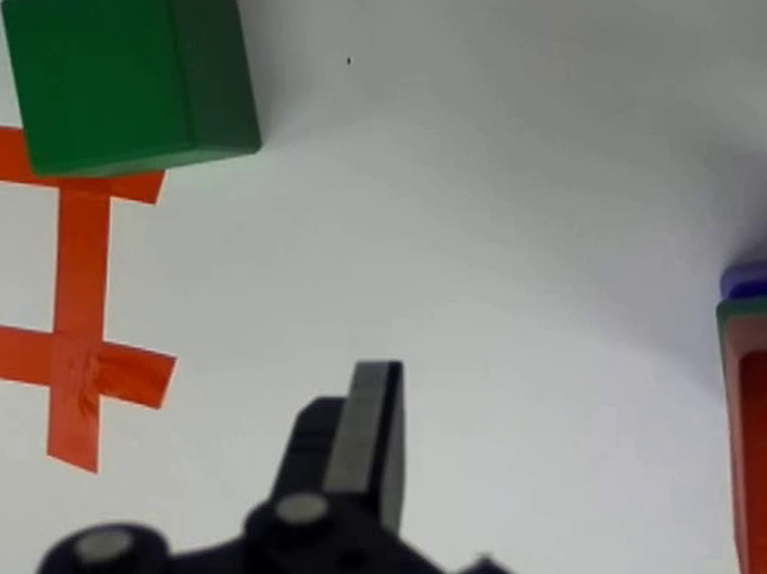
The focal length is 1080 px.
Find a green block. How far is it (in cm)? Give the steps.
Pixel: (123, 40)
Edges: (18, 94), (244, 53)
Apparent size = sqrt((244 - 18)**2 + (94 - 53)**2) = 230 px
Physical size ~ 6.5 cm
Distance = focal length * physical size / apparent size = 1080 * 6.5 / 230 = 30.5 cm
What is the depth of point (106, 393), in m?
0.356
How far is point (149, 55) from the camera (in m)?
0.289
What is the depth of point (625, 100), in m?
0.319
